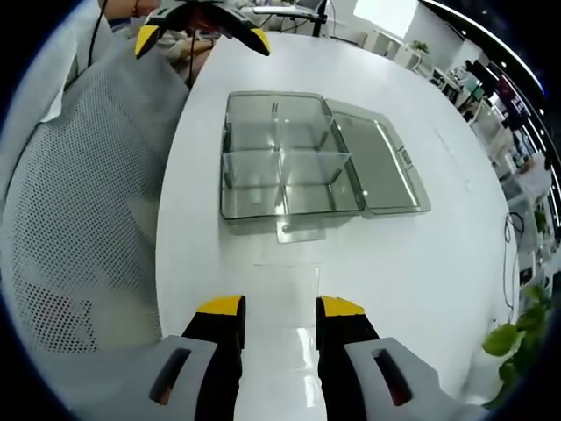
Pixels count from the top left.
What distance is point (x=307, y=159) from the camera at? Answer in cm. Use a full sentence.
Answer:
Point (x=307, y=159) has a depth from the camera of 15.5 cm.
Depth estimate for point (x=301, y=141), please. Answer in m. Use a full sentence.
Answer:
In this image, the depth of point (x=301, y=141) is roughly 0.218 m.
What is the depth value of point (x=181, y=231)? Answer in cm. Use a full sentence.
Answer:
Relative to the camera, point (x=181, y=231) sits at a depth of 16.2 cm.
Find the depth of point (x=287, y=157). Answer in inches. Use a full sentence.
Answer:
The distance from the camera to point (x=287, y=157) is 5.9 in.
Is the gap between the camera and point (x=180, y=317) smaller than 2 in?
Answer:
no
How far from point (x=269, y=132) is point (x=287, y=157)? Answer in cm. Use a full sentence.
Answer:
The distance from point (x=287, y=157) to point (x=269, y=132) is 9.0 cm.
